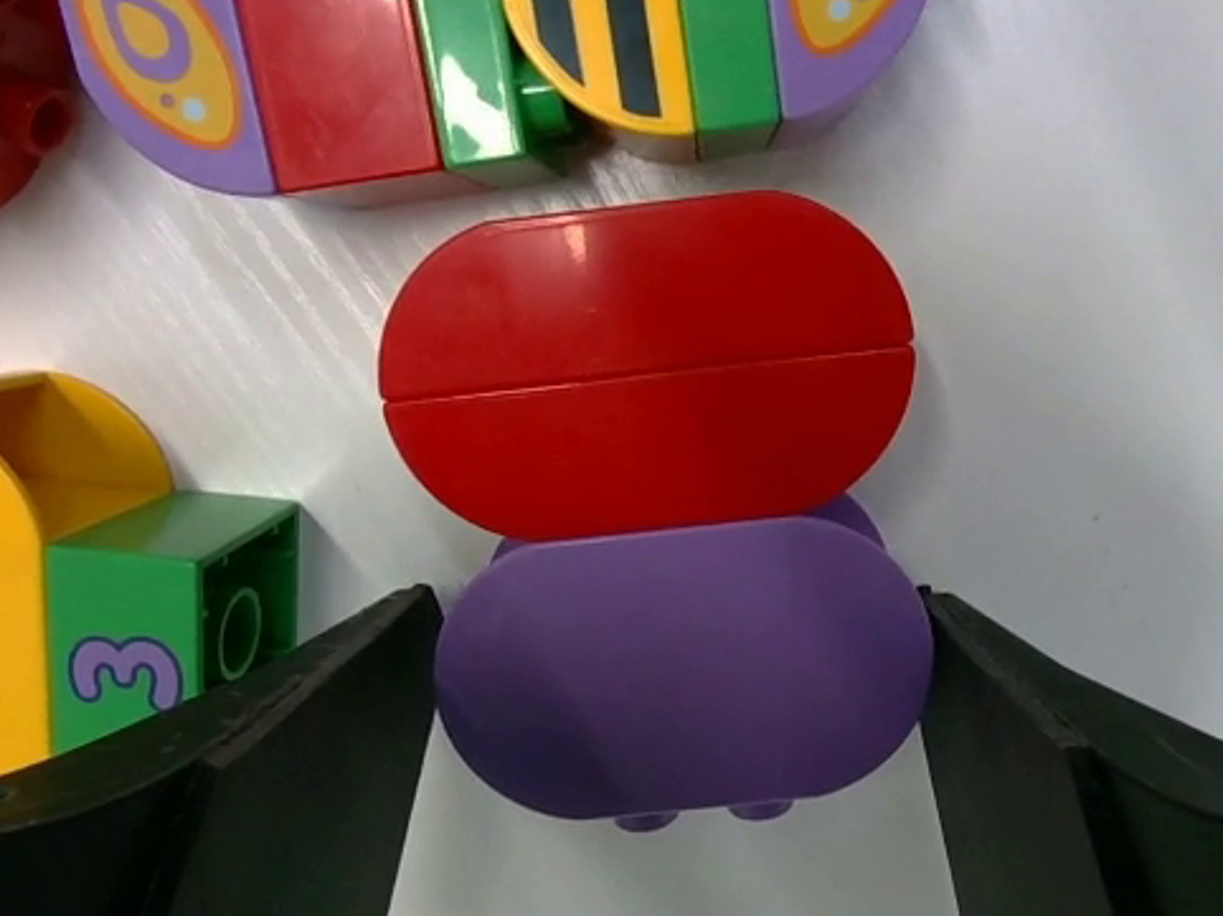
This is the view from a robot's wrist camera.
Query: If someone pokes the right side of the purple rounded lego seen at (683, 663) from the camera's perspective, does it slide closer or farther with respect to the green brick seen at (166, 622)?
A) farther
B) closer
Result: B)
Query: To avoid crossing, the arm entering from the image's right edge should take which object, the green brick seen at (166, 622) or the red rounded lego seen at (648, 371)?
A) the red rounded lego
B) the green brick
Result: A)
